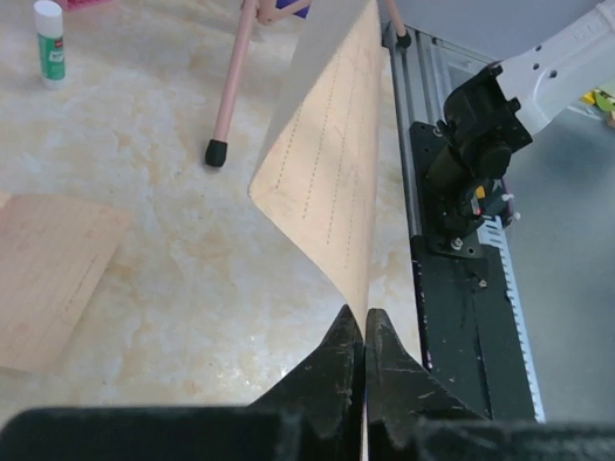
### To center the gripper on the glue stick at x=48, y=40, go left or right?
For the glue stick at x=48, y=40, it's left.

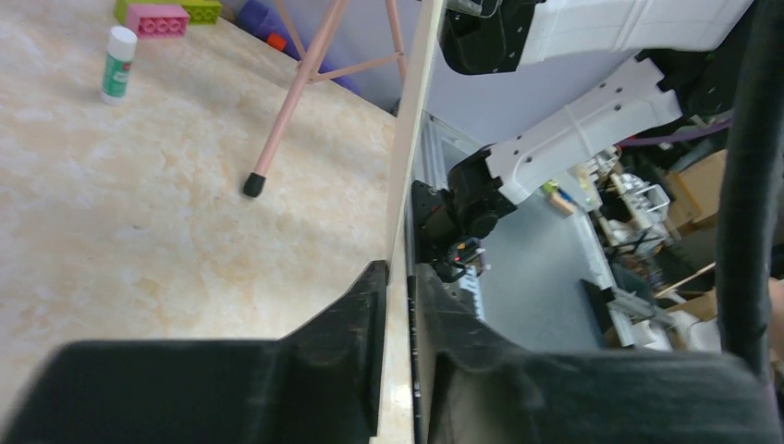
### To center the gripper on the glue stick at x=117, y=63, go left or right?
For the glue stick at x=117, y=63, it's left.

